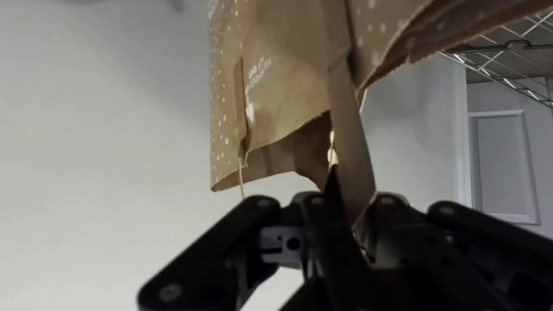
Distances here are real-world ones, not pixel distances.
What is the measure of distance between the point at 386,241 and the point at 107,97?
1.729 feet

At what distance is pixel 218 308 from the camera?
0.284ft

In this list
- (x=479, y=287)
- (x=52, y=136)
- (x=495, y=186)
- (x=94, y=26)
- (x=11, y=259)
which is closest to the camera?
(x=479, y=287)

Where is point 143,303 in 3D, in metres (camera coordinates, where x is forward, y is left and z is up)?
(0.081, 0.030, -0.033)

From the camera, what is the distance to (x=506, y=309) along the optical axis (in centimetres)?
7.1

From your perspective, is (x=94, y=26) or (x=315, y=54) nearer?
(x=315, y=54)

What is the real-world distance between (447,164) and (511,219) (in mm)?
865

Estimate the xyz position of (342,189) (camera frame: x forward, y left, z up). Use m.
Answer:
(0.129, -0.024, -0.012)

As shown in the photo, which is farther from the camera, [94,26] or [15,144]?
[94,26]

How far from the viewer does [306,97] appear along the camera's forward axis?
14.7cm

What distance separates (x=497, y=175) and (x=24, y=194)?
5.780 feet

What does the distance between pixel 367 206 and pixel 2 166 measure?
498mm

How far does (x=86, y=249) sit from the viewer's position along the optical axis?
18.22 inches

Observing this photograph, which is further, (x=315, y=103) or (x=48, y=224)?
(x=48, y=224)

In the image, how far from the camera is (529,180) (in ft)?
4.986

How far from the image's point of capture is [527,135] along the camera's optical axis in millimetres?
1623

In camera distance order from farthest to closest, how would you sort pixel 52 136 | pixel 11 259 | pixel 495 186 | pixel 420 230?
1. pixel 495 186
2. pixel 52 136
3. pixel 11 259
4. pixel 420 230

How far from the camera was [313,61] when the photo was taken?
14.3 cm

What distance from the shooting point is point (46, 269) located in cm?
43.8

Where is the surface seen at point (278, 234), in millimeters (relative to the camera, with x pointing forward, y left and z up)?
(115, -1, -26)

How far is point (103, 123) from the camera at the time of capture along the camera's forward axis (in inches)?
20.69

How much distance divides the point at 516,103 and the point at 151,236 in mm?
1878

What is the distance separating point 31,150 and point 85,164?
6.5 centimetres
